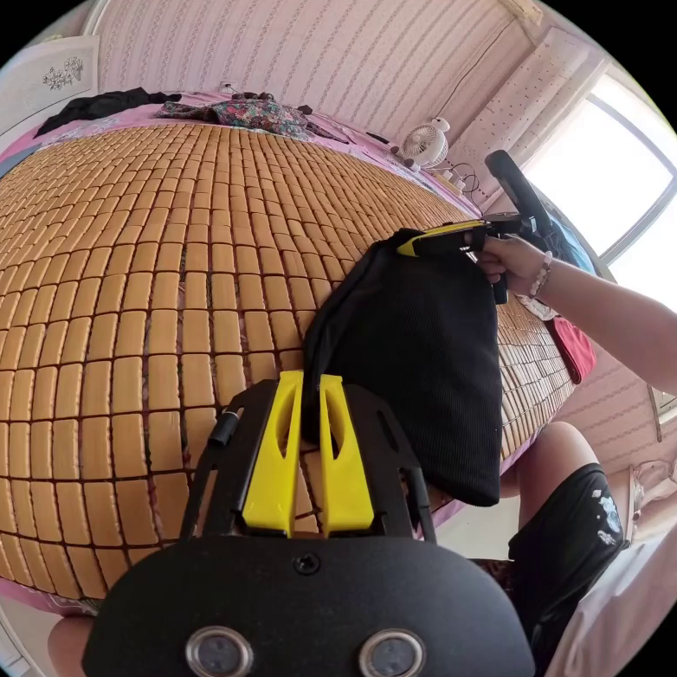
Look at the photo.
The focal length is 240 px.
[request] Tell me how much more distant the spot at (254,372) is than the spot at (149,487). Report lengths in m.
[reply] The front-to-back separation from the spot at (149,487) back to the spot at (254,372) is 0.074 m.
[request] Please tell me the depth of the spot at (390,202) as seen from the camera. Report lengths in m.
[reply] Along the camera's viewing axis, the spot at (390,202) is 0.542 m out.
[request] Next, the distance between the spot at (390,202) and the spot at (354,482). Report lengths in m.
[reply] Between the spot at (390,202) and the spot at (354,482), the distance is 0.618 m.
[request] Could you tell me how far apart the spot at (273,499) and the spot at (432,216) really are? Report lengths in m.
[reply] A straight line from the spot at (273,499) to the spot at (432,216) would be 0.771 m long.
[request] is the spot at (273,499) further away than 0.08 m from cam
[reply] no
